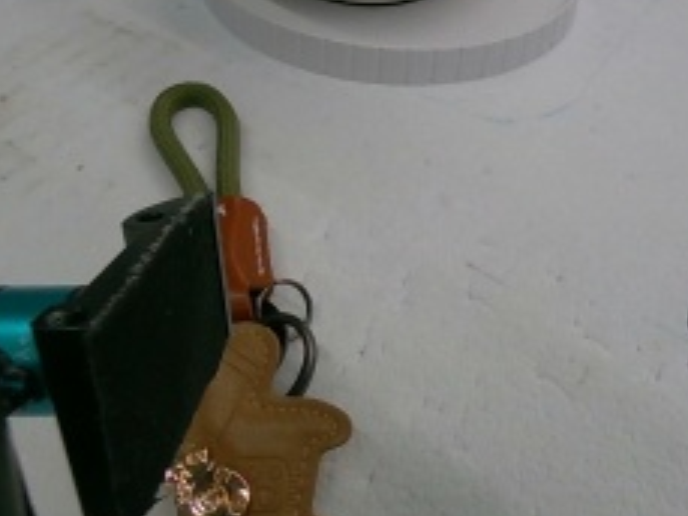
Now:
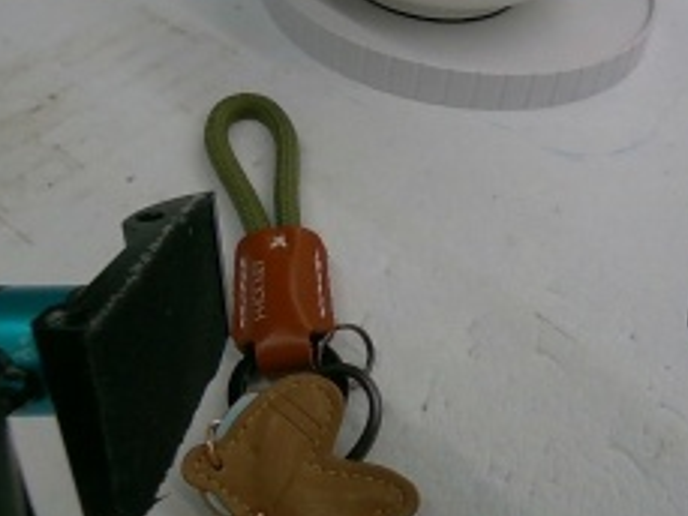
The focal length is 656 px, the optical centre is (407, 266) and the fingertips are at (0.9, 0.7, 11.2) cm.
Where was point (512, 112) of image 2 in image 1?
[444, 85]
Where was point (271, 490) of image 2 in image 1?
[214, 427]
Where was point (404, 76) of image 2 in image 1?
[339, 58]
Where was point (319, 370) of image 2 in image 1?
[258, 320]
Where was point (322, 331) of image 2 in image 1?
[261, 286]
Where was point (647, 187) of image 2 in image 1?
[574, 145]
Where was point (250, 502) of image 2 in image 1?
[196, 440]
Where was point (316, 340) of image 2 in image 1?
[255, 295]
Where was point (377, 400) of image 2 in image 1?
[310, 342]
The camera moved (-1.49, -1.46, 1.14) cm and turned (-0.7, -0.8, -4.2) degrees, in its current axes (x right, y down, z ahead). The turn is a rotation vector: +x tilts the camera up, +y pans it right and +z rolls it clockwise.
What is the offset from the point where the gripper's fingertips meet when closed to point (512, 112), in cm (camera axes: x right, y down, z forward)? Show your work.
In image 1: (444, 85)
Lens distortion: small
Corrected for the turn = (444, 85) rotated by (0.7, 0.8, 4.2) degrees = (467, 80)
Disparity in x = 467 - 512 = -45 px
Pixels from centre = 467 - 407 = 60 px
Depth = (focal length * move right - pixels from centre * move ahead) / disparity = (656 * (-1.49) - 60 * 1.14) / (-45) = (-977.44 - 68.4) / (-45) = -1045.84 / (-45) = 23.2 cm
Right of the camera = (x - centre x) * depth / focal length = (512 - 407) * 23.2 / 656 = 3.7 cm
Down from the camera = (y - centre y) * depth / focal length = (112 - 266) * 23.2 / 656 = -5.4 cm
Offset = (right, down, depth) - fingertips = (3.7, -5.4, 23.2) - (0.9, 0.7, 11.2) = (2.8, -6.1, 12.0) cm
Between the fingers? no
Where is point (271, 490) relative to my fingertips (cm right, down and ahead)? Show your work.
In image 1: (214, 427)
Lens distortion: small
Corrected for the turn = (214, 427) rotated by (0.7, 0.8, 4.2) degrees = (214, 404)
Disparity in y = 404 - 490 = -86 px
Pixels from centre = 404 - 266 = 138 px
Depth = (focal length * move down - pixels from centre * move ahead) / disparity = (656 * (-1.46) - 138 * 1.14) / (-86) = (-957.76 - 157.32) / (-86) = -1115.08 / (-86) = 13.0 cm
Right of the camera = (x - centre x) * depth / focal length = (271 - 407) * 13.0 / 656 = -2.7 cm
Down from the camera = (y - centre y) * depth / focal length = (490 - 266) * 13.0 / 656 = 4.4 cm
Offset = (right, down, depth) - fingertips = (-2.7, 4.4, 13.0) - (0.9, 0.7, 11.2) = (-3.6, 3.7, 1.8) cm
Between the fingers? no
